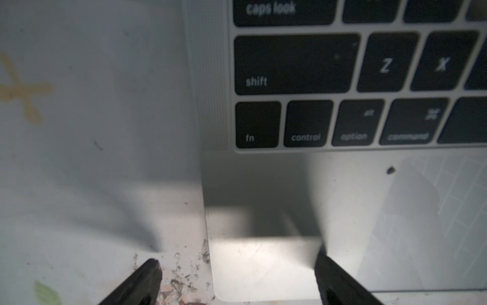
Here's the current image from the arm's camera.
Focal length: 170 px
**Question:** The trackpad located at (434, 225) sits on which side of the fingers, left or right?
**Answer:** With respect to the fingers, the trackpad located at (434, 225) is located on the right.

